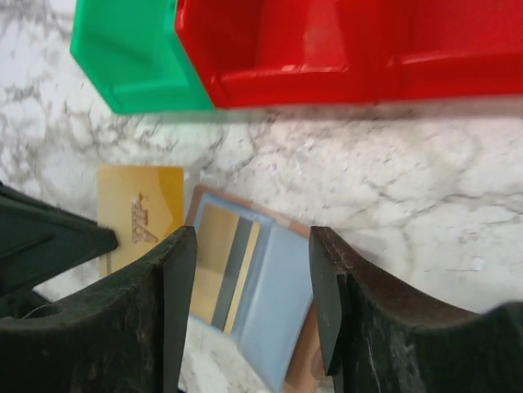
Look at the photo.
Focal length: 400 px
- Which side should I shove the green bin at (129, 53) from, left or right, so it slides out of the frame across the closer side edge?
= right
- Does the gold credit card at (140, 191) lie within pixel columns width / 2 to width?
= no
- Looking at this photo's reflection in a mirror, which side of the picture is the gold credit card at (140, 191) on, left or right?
= right
